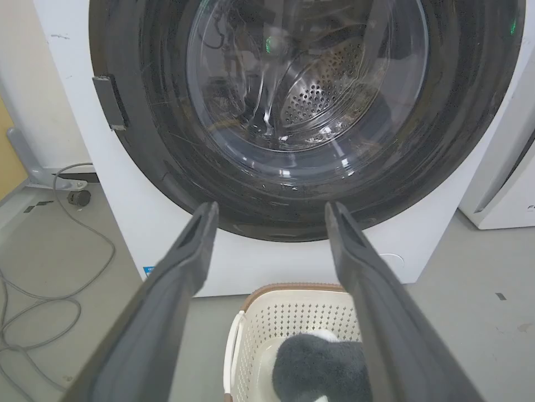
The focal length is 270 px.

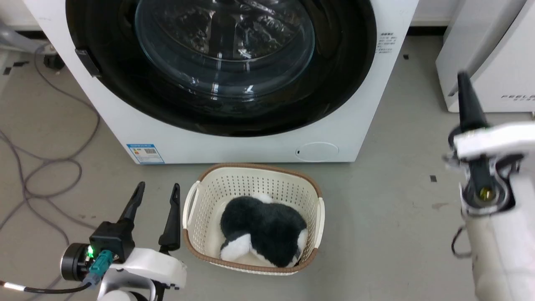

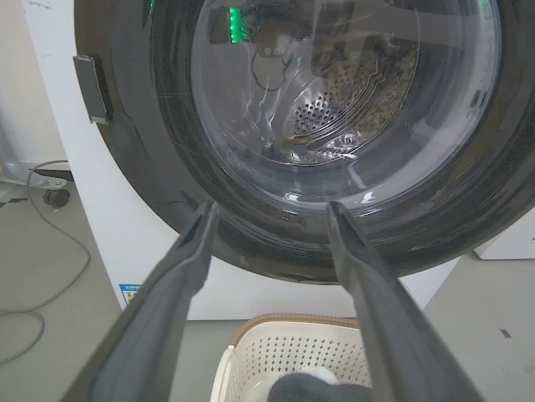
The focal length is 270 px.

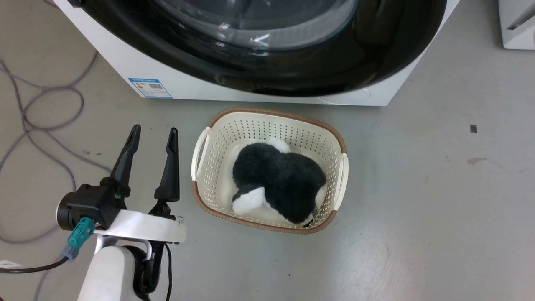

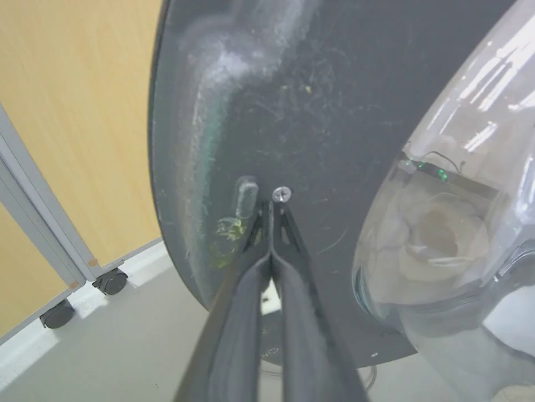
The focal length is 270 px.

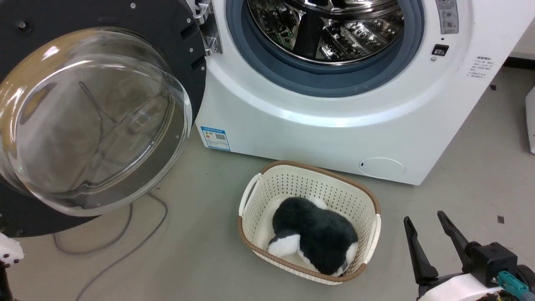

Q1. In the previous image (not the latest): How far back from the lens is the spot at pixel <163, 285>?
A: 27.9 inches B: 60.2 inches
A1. A

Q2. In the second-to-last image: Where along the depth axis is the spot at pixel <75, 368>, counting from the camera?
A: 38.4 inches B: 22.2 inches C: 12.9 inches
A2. B

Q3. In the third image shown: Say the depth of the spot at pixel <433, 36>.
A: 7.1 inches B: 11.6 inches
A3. B

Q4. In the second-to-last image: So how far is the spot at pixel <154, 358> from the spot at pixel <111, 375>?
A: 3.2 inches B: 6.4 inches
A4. A

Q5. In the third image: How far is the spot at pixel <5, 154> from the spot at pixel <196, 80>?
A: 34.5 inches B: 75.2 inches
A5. A

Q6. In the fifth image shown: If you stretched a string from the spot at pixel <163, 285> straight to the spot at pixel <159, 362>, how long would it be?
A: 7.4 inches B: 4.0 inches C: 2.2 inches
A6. A

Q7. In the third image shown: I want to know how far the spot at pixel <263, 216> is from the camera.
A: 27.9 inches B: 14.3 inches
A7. B

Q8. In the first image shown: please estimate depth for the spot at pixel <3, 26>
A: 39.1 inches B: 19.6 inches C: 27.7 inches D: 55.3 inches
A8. C

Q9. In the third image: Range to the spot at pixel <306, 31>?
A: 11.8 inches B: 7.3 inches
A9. A

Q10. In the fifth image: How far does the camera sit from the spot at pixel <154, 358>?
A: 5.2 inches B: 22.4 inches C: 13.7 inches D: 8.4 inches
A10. B

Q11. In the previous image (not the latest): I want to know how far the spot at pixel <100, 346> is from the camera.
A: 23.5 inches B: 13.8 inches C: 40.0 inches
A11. A

